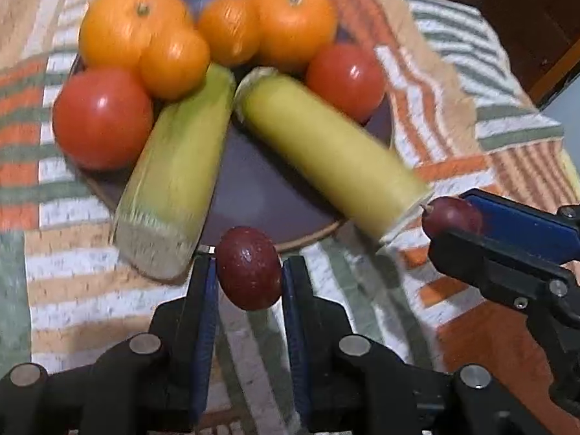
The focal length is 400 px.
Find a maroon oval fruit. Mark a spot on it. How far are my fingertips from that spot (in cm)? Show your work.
Where the fingertips would meet: at (252, 271), depth ≈ 13.1 cm
Maroon oval fruit: at (249, 277), depth ≈ 11.1 cm
Forward = object depth - fingertip depth = 11.1 - 13.1 = -2.0 cm
Right of the fingertips ≈ -0.1 cm
Down from the fingertips ≈ -0.4 cm
Total distance = sqrt(forward^2 + right^2 + down^2) = sqrt((-2.0)^2 + (-0.1)^2 + (-0.4)^2) = 2.0 cm
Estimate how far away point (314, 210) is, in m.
0.199
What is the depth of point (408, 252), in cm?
20.5
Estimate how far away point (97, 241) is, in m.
0.178
